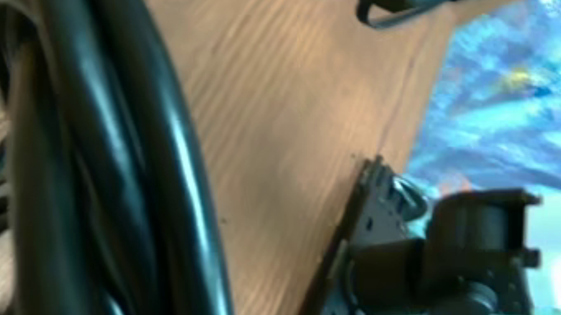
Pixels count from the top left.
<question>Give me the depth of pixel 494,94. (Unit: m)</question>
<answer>Around 0.966 metres.</answer>
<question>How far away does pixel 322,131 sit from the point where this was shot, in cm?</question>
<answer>Around 55.1 centimetres.</answer>
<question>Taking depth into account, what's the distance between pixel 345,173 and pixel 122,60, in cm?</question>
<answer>Around 50.0 centimetres.</answer>
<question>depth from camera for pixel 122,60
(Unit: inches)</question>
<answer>Around 2.6 inches.</answer>
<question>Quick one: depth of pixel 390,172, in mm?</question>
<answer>Around 586 millimetres.</answer>
